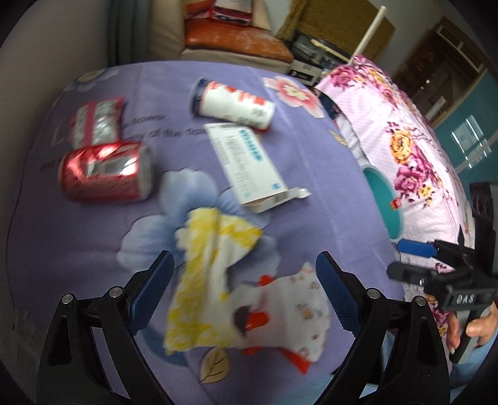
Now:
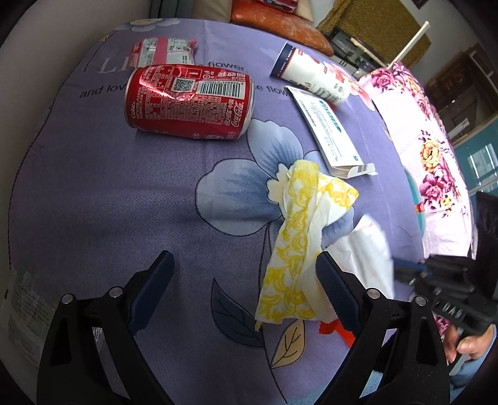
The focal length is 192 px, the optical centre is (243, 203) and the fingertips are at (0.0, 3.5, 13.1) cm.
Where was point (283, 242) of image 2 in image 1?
[183, 286]
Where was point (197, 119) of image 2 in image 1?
[107, 194]
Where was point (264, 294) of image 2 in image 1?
[168, 328]
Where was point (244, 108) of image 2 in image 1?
[134, 180]
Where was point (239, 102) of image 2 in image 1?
[129, 177]
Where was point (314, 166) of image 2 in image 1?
[211, 212]
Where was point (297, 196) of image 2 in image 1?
[193, 244]
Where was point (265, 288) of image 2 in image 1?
[168, 324]
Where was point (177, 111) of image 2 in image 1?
[94, 191]
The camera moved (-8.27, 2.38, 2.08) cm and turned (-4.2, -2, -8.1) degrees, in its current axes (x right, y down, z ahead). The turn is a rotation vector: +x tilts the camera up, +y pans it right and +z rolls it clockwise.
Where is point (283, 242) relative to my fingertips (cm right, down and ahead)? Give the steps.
Match in image 1: (183, 286)
Lens distortion: too large to triangulate
Estimated depth ≈ 12.8 cm
Right of the camera = (x - centre x) * depth / focal length = (283 - 243) * 12.8 / 192 = 2.7 cm
Down from the camera = (y - centre y) * depth / focal length = (242 - 203) * 12.8 / 192 = 2.6 cm
Offset = (right, down, depth) - fingertips = (2.7, 2.6, 12.8) - (0.0, 3.5, 13.1) = (2.7, -0.9, -0.3) cm
Would closing now pinch that exact spot? maybe
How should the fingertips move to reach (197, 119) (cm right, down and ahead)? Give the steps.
Match in image 1: (107, 194)
Lens distortion: too large to triangulate
Estimated depth ≈ 12.3 cm
Right of the camera ≈ -3.2 cm
Down from the camera ≈ -5.9 cm
Offset = (right, down, depth) - fingertips = (-3.2, -5.9, 12.3) - (0.0, 3.5, 13.1) = (-3.2, -9.4, -0.8) cm
Would closing now pinch that exact spot? no
